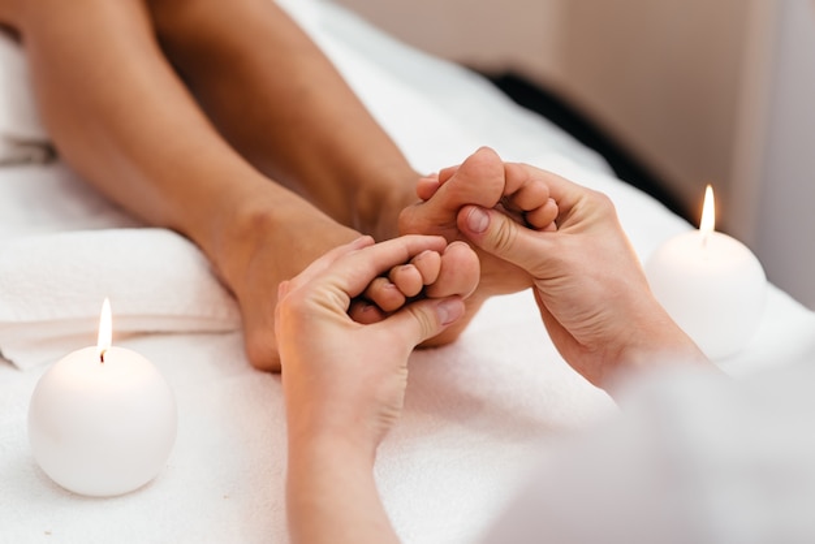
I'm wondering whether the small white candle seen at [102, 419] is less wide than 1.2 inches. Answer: No
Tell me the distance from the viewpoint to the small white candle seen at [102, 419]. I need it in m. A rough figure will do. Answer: 0.90 meters
